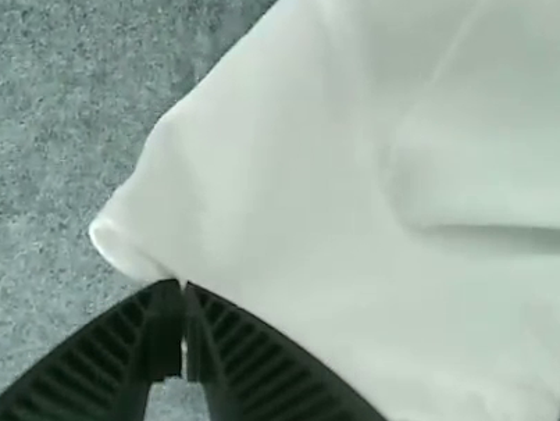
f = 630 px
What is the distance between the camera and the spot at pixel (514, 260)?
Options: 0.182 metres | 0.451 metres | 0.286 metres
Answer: 0.182 metres
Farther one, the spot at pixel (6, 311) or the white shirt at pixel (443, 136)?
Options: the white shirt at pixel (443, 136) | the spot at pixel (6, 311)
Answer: the spot at pixel (6, 311)
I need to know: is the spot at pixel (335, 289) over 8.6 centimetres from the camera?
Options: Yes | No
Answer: Yes
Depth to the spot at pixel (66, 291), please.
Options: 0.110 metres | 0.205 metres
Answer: 0.205 metres
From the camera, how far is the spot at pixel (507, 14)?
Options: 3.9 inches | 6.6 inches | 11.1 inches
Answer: 6.6 inches
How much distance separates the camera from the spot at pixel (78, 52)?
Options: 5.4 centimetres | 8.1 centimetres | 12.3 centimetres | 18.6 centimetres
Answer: 18.6 centimetres
